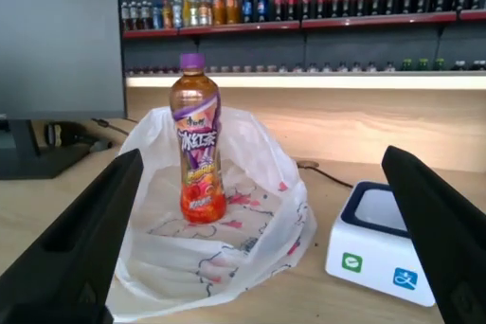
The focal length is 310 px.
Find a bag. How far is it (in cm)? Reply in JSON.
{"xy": [253, 256], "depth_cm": 33.0}
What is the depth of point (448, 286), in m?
0.084
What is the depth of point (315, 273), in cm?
33.2
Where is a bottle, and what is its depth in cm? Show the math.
Location: (198, 142)
Opposite edges: (192, 54), (201, 223)
Size in the image = sqrt((201 - 192)^2 + (223 - 54)^2) = 169 px
Real size ≈ 21.8 cm
Depth = focal length * real size / size in the image = 310 * 21.8 / 169 = 40.0 cm
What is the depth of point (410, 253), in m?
0.281
